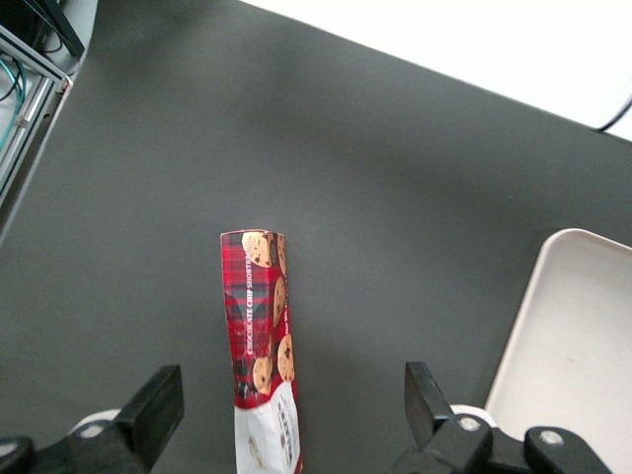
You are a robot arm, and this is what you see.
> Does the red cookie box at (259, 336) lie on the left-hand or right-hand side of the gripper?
left
